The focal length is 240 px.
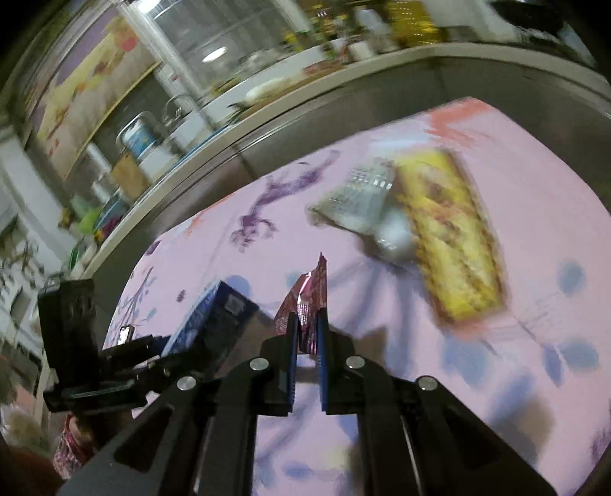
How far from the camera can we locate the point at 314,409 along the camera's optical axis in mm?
165

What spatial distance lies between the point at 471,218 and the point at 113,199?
1507 mm

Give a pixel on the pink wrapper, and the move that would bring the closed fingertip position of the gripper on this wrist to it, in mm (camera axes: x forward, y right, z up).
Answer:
(307, 301), offset (4, -1, 13)

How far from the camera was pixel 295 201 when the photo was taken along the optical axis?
369 mm

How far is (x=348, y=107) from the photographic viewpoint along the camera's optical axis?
0.616m

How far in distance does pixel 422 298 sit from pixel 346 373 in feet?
0.424

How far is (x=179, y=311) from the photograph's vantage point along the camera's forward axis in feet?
1.148

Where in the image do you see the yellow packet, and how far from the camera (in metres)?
(451,237), 0.147 metres

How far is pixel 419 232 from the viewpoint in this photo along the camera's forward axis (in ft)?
0.518

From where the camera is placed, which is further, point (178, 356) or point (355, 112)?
point (355, 112)

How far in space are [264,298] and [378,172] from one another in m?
0.184

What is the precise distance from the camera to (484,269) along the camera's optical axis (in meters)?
0.133

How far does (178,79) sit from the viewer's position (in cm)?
79.6

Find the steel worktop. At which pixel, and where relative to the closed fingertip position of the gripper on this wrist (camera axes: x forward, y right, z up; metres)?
[343, 95], offset (0.458, 0.111, 0.542)

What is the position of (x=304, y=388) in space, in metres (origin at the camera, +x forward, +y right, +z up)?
(0.181, -0.002, -0.111)

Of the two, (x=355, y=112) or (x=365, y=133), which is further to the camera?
(x=355, y=112)

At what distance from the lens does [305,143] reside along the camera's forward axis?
67.2 centimetres

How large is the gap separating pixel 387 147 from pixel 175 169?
0.659 m

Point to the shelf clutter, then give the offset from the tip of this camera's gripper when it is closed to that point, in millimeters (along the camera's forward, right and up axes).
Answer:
(133, 152), offset (799, -956, 629)

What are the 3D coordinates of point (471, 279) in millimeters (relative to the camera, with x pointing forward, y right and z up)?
(136, 116, -14)

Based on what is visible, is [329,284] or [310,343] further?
[329,284]
